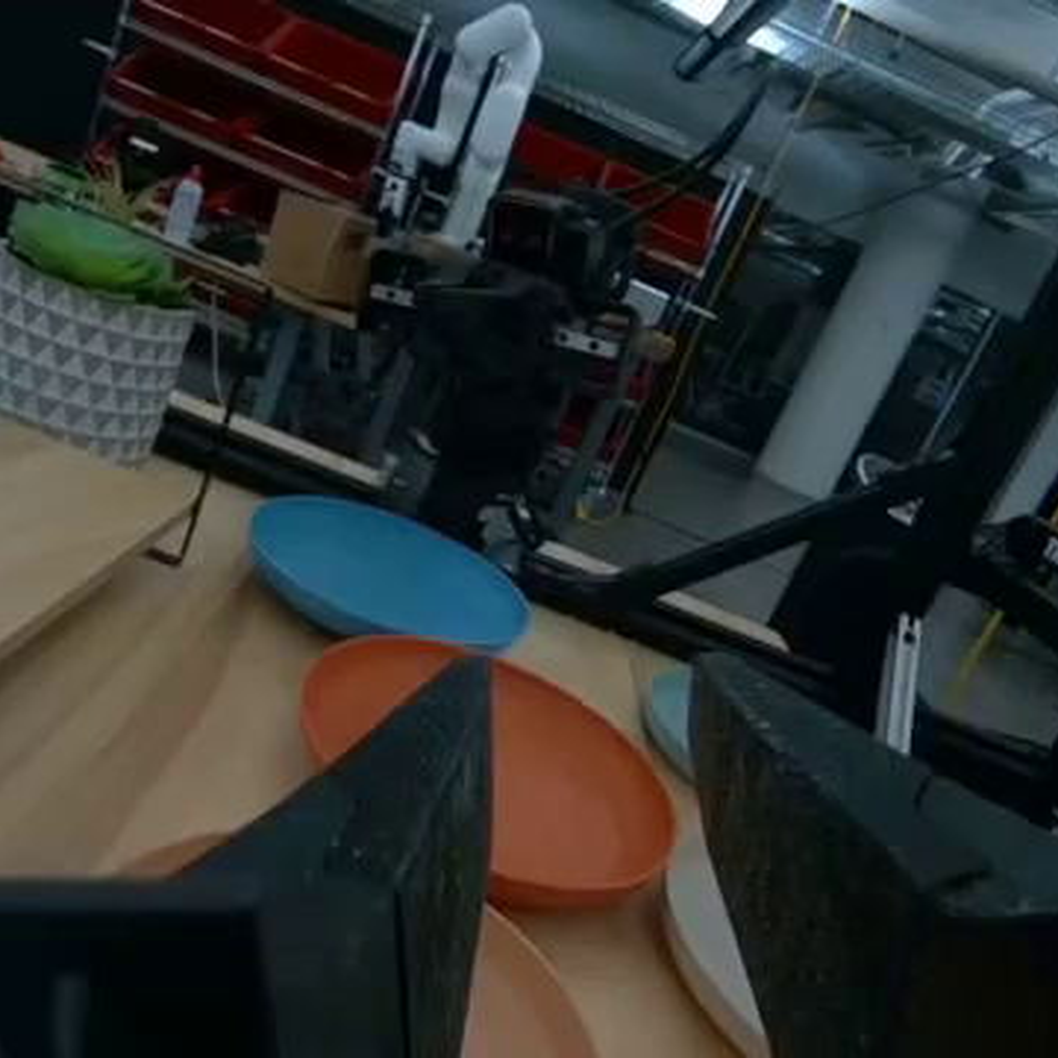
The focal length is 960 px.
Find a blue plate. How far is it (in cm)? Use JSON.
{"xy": [371, 574], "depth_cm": 65.3}
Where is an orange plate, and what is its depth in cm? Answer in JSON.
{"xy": [580, 797], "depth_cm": 50.6}
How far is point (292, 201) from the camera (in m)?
2.615
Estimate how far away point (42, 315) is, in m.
0.582
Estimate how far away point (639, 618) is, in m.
0.795
